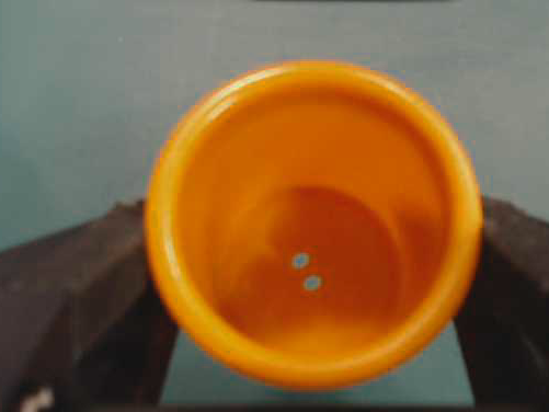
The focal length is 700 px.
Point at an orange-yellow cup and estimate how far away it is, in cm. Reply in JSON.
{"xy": [315, 225], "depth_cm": 15.6}
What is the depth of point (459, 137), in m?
0.225
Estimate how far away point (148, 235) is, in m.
0.111
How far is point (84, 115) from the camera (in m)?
0.231
